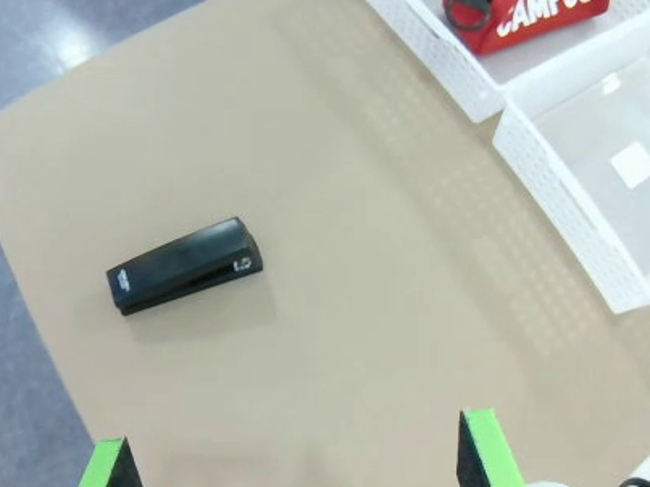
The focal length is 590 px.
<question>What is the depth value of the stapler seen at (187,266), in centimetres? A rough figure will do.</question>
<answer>43</answer>
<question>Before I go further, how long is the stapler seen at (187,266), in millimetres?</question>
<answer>115</answer>
